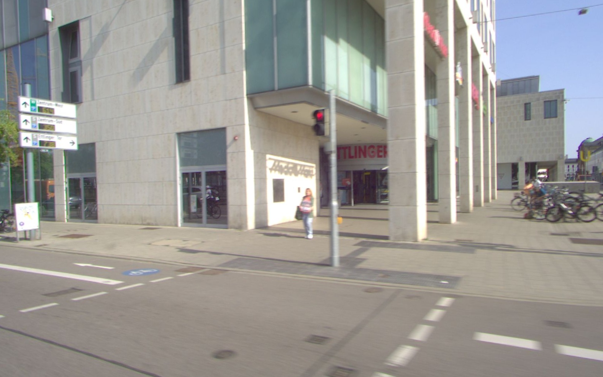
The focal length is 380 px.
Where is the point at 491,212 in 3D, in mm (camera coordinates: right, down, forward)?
(9988, 1220, 19839)

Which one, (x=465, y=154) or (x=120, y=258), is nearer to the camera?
(x=120, y=258)

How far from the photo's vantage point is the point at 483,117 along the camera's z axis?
28013 mm

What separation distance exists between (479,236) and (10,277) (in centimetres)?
1219

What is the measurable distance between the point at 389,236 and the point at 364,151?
1544 cm

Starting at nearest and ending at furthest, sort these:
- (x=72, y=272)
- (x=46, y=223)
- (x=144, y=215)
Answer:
1. (x=72, y=272)
2. (x=144, y=215)
3. (x=46, y=223)

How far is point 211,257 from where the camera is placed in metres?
9.31

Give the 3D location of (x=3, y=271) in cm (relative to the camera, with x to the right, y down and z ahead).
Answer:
(-652, 175, 817)

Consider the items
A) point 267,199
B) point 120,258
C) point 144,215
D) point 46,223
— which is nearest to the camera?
point 120,258

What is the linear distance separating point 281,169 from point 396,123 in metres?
5.95

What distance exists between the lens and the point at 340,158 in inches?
1037

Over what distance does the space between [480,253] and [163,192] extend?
38.4 ft

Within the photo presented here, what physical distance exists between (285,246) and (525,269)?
225 inches

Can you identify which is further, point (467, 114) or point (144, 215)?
point (467, 114)

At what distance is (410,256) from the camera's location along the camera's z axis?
8738mm

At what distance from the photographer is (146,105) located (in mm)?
15427

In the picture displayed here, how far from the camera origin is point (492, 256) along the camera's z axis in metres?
8.59

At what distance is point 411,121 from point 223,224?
9.41 meters

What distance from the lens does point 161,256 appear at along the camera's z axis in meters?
9.66

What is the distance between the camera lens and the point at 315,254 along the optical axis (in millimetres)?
9324

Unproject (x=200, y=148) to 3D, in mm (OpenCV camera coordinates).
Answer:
(-3839, -1459, 14292)

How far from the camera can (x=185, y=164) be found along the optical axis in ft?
48.1

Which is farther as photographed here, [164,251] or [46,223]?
[46,223]
